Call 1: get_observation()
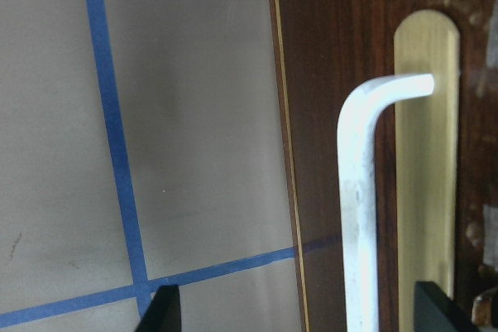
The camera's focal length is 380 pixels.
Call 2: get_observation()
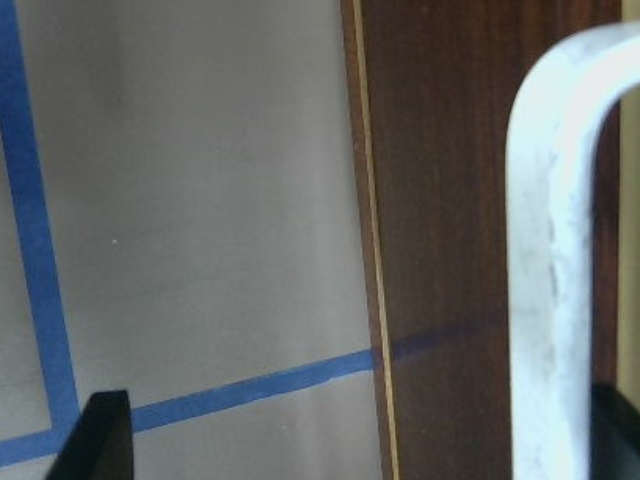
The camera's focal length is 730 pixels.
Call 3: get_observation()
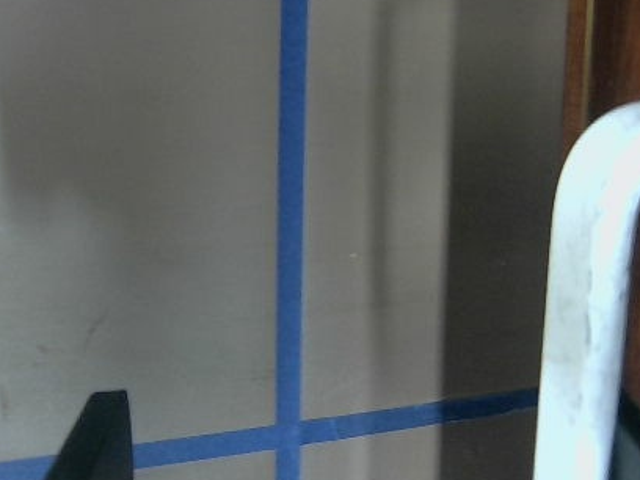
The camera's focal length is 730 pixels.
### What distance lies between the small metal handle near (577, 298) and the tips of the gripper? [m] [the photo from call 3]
0.058

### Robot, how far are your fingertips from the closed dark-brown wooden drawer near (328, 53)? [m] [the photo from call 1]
0.121

